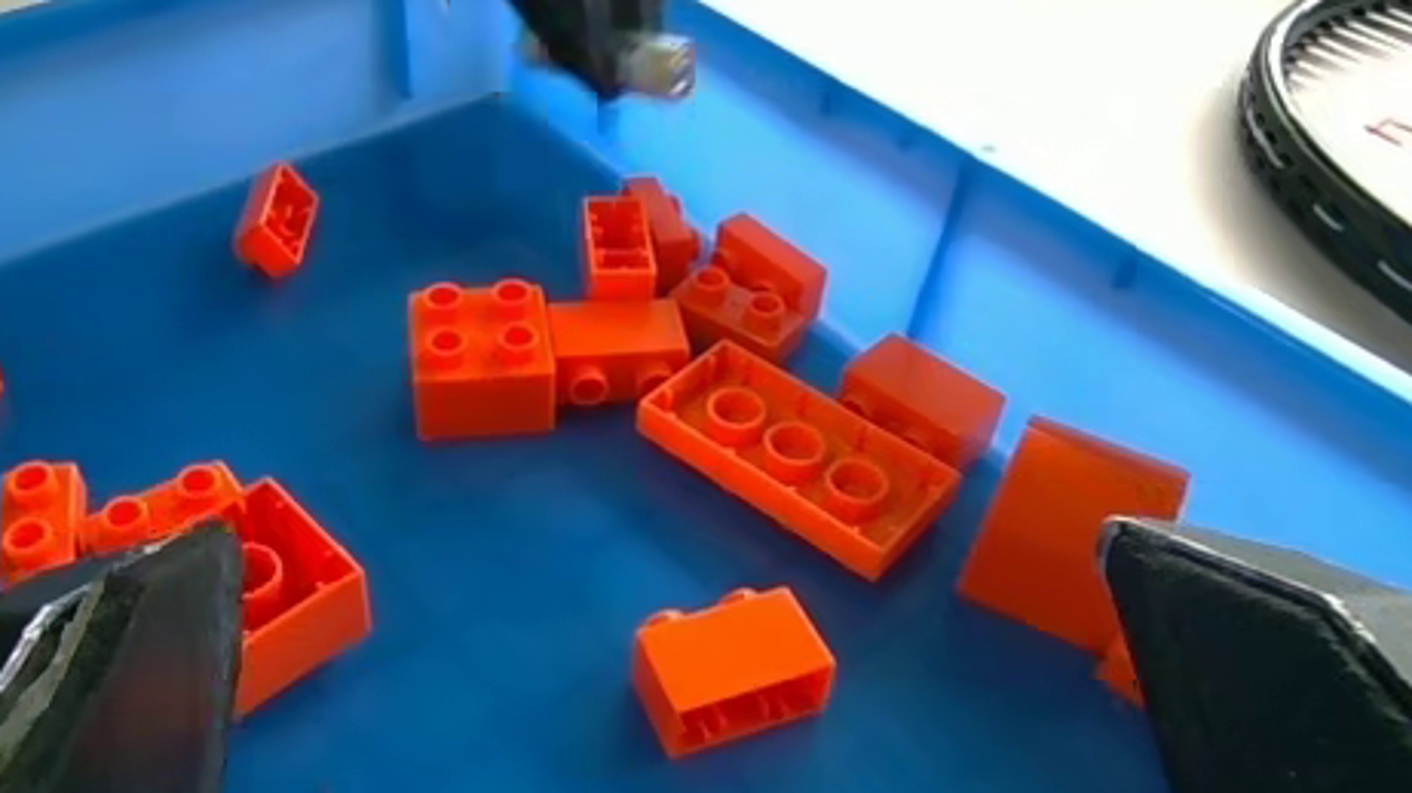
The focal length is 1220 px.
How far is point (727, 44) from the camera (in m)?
0.282
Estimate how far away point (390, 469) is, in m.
0.257
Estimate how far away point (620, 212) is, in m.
0.296
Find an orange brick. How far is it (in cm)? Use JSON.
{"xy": [1033, 555], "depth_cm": 22.1}
